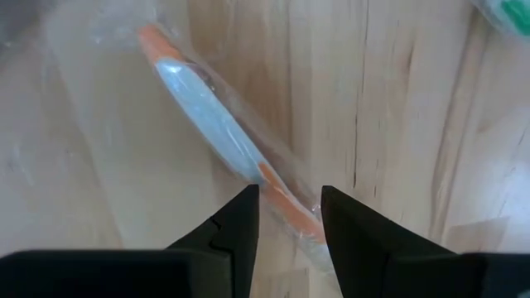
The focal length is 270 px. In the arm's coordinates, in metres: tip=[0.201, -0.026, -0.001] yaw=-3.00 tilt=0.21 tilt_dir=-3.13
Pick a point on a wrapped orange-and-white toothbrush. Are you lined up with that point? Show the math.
Wrapped orange-and-white toothbrush: pixel (207, 108)
Going straight down, the gripper lands at: (282, 180)
Offset right in the image ~ -0.030 m
Offset up in the image ~ 0.035 m
Image right, in the arm's axes = (cos(yaw), sin(yaw)) = (cos(-3.00), sin(-3.00)) = (-0.990, -0.141)
Image up, in the arm's axes = (-sin(yaw), cos(yaw)) = (0.141, -0.990)
Move = offset right * image right + offset up * image up = -0.030 * (-0.990, -0.141) + 0.035 * (0.141, -0.990) = (0.035, -0.030) m
New position = tip + move = (0.201, -0.026) + (0.035, -0.030) = (0.236, -0.056) m
Distance to move = sqrt(0.035**2 + (-0.030)**2) = 0.046 m
Lined up (within 0.02 m)? 0.046 >= 0.02, so no
